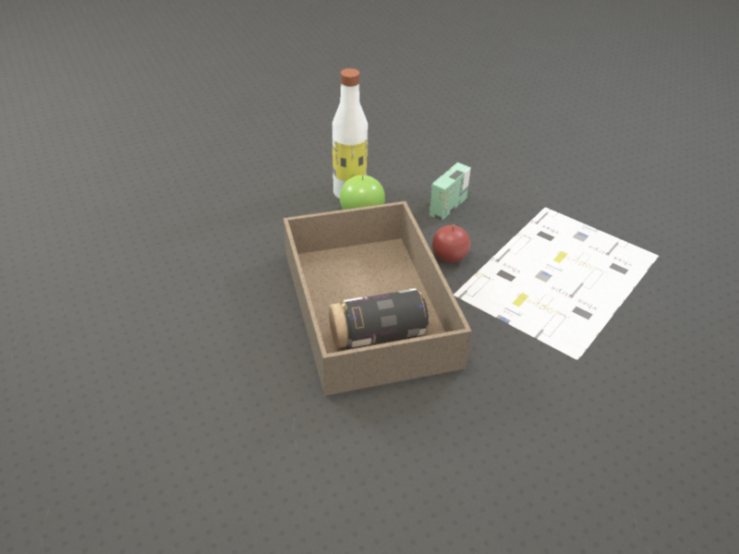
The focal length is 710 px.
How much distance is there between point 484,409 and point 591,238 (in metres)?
0.429

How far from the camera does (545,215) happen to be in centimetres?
126.2

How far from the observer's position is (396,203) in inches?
45.40

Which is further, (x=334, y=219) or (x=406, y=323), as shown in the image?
(x=334, y=219)

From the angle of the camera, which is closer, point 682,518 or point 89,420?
point 682,518

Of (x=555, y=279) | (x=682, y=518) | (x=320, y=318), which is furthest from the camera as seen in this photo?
(x=555, y=279)

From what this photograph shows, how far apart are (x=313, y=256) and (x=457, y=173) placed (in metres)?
0.294

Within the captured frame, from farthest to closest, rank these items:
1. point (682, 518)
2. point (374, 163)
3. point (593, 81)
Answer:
1. point (593, 81)
2. point (374, 163)
3. point (682, 518)

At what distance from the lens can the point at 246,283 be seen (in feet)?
3.660

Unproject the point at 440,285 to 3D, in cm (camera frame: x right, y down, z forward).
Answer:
(10.2, 1.3, 102.8)

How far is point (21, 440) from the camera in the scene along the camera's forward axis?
2.920 feet

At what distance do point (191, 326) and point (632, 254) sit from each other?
71.9 cm

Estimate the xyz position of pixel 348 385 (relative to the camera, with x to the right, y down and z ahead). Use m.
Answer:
(-0.028, 0.145, 0.951)

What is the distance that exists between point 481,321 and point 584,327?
151 mm

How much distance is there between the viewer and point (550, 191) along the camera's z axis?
1.318 meters

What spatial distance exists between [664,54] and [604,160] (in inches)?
21.94

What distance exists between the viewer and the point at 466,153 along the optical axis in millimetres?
1410

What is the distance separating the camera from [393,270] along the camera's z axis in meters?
1.139

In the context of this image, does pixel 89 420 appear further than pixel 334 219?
No

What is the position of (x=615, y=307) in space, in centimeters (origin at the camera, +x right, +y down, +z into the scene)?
(37.5, 4.7, 108.9)

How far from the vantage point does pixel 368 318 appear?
975 mm

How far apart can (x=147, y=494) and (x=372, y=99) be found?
1012 millimetres

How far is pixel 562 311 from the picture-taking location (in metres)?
1.081
